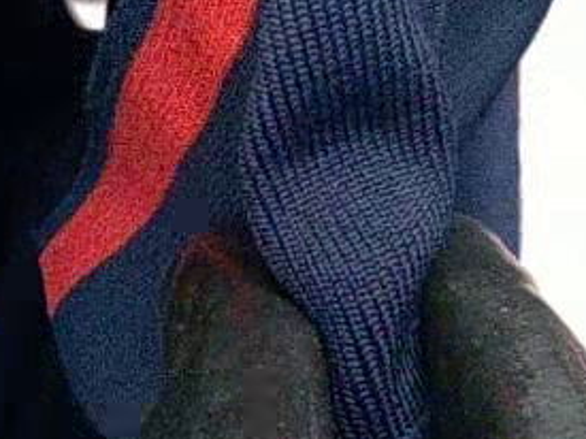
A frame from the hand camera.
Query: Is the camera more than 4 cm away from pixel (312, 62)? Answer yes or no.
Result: yes
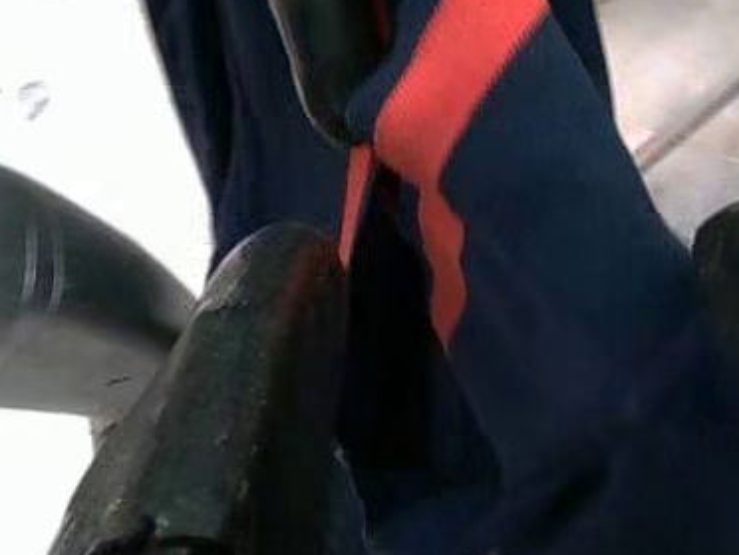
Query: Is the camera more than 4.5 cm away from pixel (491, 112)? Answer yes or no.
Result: yes
